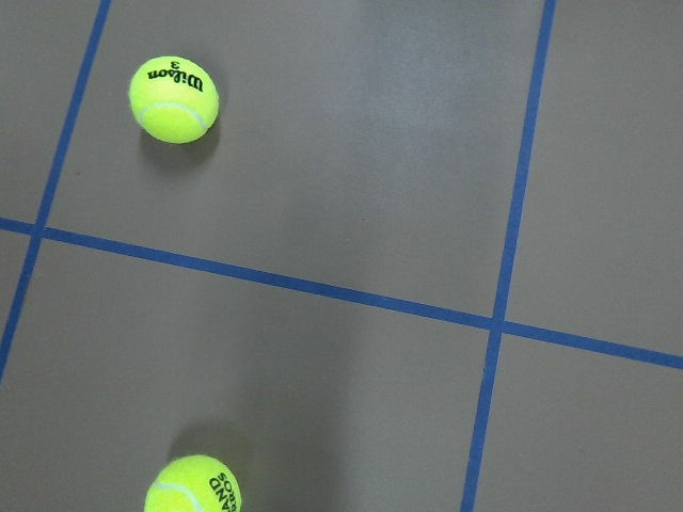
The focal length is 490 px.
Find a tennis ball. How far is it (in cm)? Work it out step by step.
Position in the image: (172, 93)
Endpoints: (144, 128), (203, 69)
Size in pixels = √((203 − 144)² + (128 − 69)²) = 83 px
Physical size ≈ 6.6 cm
Depth = focal length × physical size / size in pixels = 490 × 6.6 / 83 = 39.0 cm
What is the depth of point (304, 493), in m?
0.395
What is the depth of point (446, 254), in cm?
41.4
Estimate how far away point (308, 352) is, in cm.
40.9
